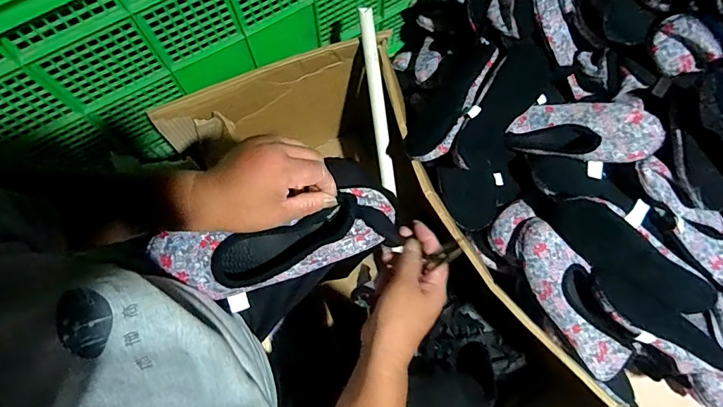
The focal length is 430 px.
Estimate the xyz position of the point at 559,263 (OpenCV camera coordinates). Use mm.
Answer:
(302, 92, 659)

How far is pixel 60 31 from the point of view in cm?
57.1

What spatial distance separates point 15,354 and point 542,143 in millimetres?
720

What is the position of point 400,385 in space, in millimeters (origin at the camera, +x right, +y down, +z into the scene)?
(35, 165, 391)

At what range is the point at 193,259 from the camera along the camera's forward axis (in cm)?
42.9

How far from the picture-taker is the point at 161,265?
1.427 feet

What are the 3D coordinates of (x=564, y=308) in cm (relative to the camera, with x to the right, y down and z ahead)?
(30.6, 15.8, 65.1)

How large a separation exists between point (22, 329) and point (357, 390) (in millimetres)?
263

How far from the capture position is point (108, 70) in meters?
0.668

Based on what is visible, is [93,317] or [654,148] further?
[654,148]

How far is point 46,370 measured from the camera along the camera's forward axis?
0.224 meters

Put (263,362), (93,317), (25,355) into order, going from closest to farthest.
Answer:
(25,355), (93,317), (263,362)

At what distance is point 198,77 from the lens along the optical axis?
776 millimetres

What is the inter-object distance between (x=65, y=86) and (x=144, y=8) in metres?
0.174

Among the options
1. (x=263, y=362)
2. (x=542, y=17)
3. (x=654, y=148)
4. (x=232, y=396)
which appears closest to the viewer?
(x=232, y=396)

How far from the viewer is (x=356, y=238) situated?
0.450 m

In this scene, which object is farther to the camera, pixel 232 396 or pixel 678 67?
pixel 678 67

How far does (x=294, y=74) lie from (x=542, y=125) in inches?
17.36

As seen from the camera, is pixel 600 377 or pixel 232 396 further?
pixel 600 377

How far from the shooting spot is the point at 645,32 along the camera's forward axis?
67.6 centimetres

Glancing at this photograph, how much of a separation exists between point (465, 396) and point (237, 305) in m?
0.264

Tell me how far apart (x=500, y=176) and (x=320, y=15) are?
0.456 metres

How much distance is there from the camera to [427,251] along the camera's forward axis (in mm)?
452
